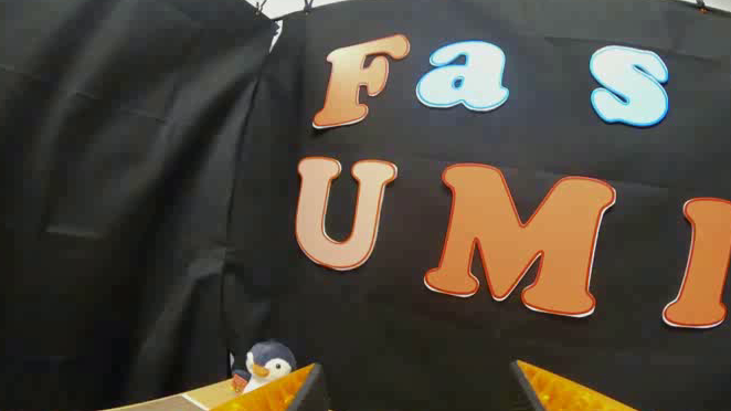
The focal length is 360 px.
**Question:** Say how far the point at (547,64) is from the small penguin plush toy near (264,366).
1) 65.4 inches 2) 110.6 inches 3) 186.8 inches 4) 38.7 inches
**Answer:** 4

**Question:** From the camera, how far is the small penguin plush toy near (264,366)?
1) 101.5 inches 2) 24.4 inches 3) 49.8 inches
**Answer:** 2

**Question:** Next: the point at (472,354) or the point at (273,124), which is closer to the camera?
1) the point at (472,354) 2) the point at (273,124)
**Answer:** 1

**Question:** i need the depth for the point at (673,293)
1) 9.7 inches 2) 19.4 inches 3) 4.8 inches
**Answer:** 2

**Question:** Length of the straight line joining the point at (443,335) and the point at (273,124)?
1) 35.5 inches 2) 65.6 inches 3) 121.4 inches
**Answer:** 1

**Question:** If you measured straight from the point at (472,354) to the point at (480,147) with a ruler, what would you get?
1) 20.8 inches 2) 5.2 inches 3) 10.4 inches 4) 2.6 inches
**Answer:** 1

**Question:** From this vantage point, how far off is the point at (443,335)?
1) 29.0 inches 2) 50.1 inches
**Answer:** 1

